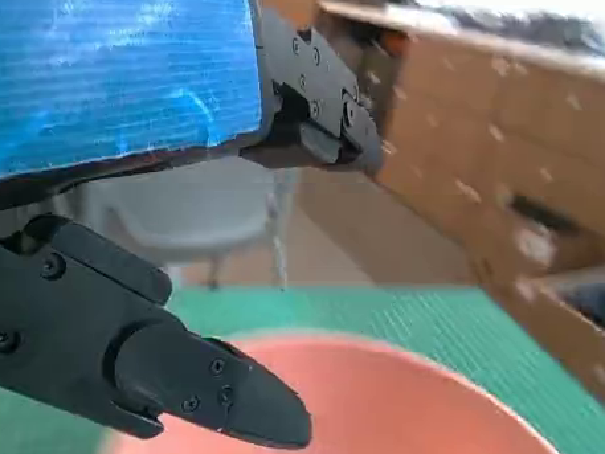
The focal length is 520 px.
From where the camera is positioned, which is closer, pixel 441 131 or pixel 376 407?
pixel 376 407

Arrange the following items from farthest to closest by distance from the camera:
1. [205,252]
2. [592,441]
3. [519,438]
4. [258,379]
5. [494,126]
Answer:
[494,126], [205,252], [592,441], [519,438], [258,379]

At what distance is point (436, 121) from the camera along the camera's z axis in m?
2.413

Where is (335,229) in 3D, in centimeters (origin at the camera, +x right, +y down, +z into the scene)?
(13.7, 1.1, 222.5)

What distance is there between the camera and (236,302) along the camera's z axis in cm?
47.1

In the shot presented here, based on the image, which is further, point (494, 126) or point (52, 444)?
point (494, 126)

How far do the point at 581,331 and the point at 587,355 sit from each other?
63 millimetres

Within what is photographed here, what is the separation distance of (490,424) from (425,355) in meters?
0.196

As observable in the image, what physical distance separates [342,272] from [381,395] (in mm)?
1618

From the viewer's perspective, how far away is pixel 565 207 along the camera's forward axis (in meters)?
1.864

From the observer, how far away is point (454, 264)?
2100 mm

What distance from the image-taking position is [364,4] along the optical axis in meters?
2.945

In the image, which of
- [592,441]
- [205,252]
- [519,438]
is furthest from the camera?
[205,252]

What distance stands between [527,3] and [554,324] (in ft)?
4.853

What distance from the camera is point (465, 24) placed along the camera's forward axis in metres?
2.501

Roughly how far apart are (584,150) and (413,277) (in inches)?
27.89

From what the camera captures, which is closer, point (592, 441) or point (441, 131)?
point (592, 441)

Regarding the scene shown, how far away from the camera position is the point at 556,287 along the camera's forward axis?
1605 millimetres

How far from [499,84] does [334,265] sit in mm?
986

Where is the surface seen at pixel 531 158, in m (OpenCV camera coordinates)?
(0.841, -0.254, 1.979)

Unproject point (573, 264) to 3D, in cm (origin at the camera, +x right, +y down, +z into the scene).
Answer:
(87.6, 12.0, 174.6)

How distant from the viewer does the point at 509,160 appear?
2.066m

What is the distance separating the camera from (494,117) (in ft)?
6.999
